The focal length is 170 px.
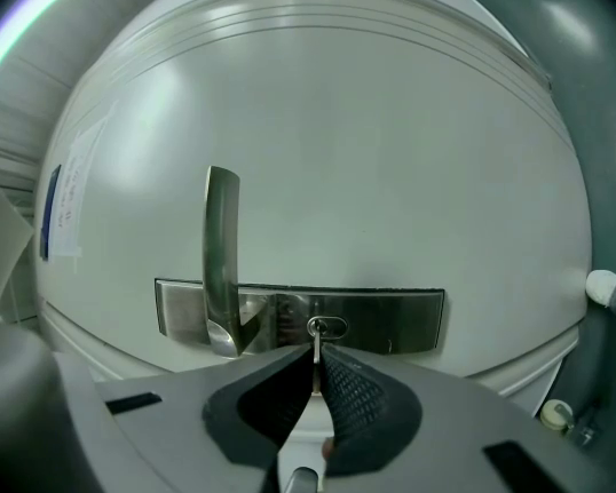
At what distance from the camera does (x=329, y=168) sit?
16.9 cm

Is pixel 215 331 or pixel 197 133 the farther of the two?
pixel 197 133

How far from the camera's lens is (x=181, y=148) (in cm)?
18.2

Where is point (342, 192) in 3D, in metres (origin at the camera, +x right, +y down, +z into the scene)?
(0.034, -0.054, 0.167)

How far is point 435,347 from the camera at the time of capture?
0.15 m

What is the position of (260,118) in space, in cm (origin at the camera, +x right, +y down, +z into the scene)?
(-5.7, -15.1, 17.8)

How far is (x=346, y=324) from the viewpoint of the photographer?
14.9 cm

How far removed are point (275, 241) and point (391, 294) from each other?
0.12m

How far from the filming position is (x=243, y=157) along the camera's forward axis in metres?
0.17

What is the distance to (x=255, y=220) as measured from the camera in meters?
0.17

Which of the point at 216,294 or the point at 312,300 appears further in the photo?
the point at 312,300

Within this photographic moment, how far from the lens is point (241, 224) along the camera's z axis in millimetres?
170

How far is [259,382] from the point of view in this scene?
0.180 feet

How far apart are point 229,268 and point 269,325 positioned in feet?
0.24

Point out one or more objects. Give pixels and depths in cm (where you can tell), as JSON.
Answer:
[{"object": "long brushed-steel lock plate", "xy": [400, 319], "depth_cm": 14.7}, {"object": "flat steel lever handle", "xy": [223, 239], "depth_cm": 10.7}, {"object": "thin metal key", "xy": [316, 350]}, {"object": "small round keyhole", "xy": [325, 328], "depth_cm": 15.0}]

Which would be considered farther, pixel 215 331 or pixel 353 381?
pixel 215 331

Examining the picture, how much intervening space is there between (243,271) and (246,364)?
4.22 inches

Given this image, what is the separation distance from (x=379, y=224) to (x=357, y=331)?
106 mm
